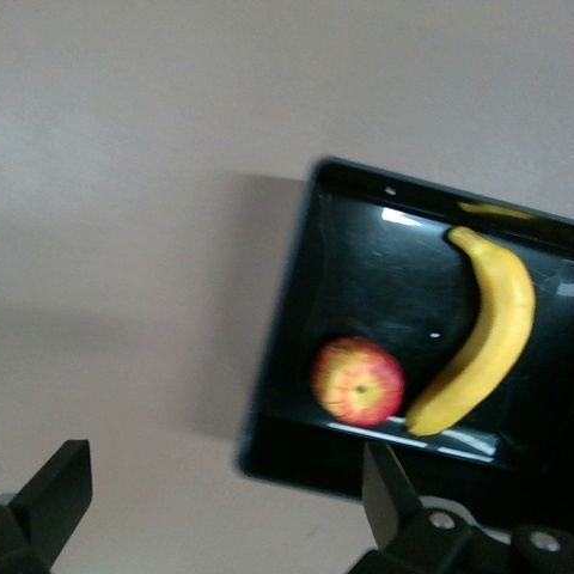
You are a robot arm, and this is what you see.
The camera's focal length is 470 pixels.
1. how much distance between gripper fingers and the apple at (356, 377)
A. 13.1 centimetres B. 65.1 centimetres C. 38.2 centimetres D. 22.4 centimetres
D
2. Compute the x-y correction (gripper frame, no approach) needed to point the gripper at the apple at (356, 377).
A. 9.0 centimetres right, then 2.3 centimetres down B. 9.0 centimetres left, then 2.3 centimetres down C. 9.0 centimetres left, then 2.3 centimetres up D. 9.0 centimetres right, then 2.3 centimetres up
A
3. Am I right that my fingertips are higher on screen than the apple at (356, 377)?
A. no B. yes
A
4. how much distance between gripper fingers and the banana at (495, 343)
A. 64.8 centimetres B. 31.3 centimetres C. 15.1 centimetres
B
